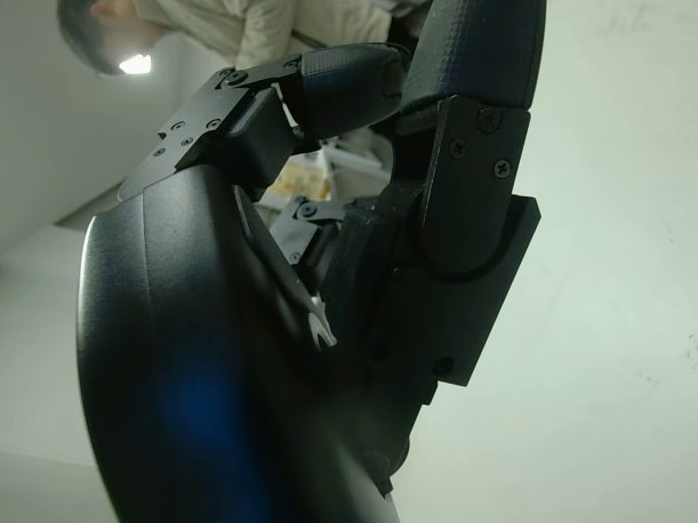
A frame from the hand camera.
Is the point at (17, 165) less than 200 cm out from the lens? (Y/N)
Y

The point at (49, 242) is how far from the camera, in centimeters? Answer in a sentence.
The point at (49, 242) has a depth from the camera of 141.9 cm.

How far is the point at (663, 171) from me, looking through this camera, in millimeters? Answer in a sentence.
Looking through the camera, the point at (663, 171) is about 191 mm away.

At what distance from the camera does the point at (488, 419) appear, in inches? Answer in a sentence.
From the viewpoint of this photo, the point at (488, 419) is 11.3 in away.

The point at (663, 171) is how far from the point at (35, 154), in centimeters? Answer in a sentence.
The straight-line distance between the point at (35, 154) and the point at (663, 171) is 189.4 cm.

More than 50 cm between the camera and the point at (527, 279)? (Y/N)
N

